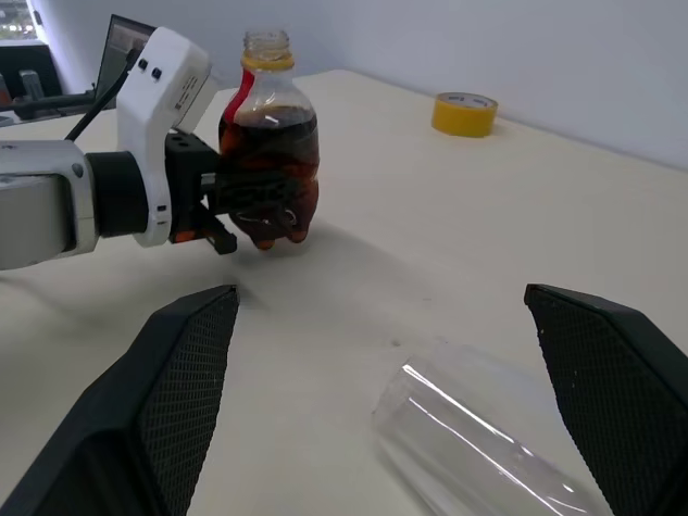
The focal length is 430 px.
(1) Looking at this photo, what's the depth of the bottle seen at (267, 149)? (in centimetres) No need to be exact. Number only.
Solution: 28
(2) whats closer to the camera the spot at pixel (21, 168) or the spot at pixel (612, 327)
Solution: spot at pixel (612, 327)
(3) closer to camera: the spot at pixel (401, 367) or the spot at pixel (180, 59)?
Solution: spot at pixel (180, 59)
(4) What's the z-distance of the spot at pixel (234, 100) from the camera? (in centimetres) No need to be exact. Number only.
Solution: 27
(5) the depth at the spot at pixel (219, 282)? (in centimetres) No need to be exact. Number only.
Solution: 30
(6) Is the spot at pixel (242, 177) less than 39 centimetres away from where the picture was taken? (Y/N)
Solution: Y
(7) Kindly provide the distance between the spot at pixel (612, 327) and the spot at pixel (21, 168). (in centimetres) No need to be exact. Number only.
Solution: 24
